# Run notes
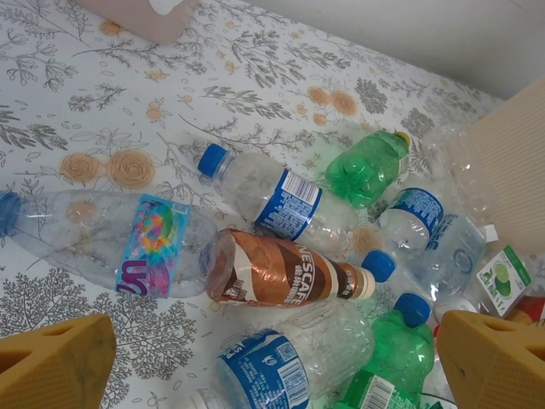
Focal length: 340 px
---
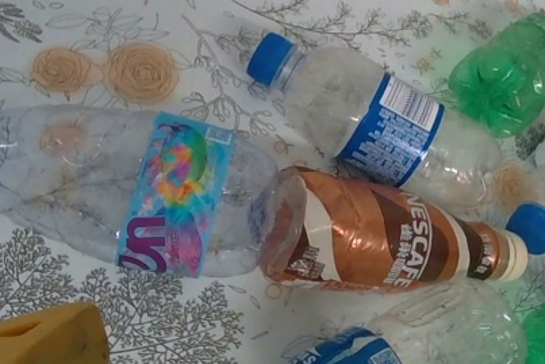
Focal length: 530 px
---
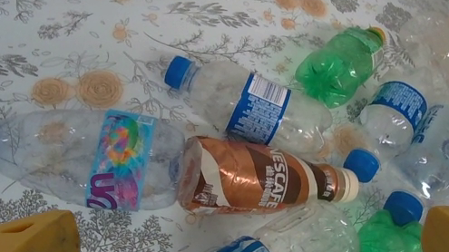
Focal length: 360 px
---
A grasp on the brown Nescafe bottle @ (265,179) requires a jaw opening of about 4.8 centimetres.
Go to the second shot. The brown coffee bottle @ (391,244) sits 26.3 centimetres from the camera.
